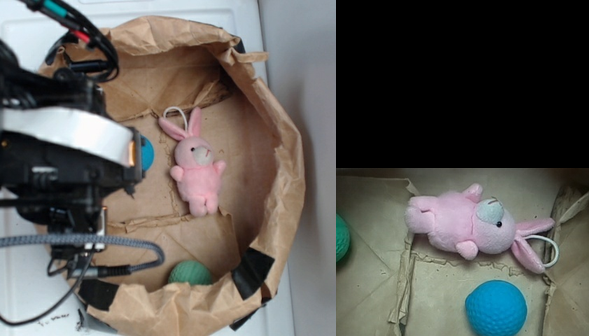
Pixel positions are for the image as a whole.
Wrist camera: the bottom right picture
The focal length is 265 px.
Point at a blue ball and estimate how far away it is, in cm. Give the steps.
Location: (497, 310)
Endpoints: (465, 310), (526, 310)
Size in the image = 526 - 465 = 61 px
True size ~ 4.2 cm
Depth = focal length * true size / size in the image = 265 * 4.2 / 61 = 18.2 cm
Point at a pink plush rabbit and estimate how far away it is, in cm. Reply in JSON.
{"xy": [471, 227], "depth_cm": 18.0}
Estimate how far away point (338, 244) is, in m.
0.178
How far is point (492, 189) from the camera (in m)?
0.212
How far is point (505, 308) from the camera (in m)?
0.174
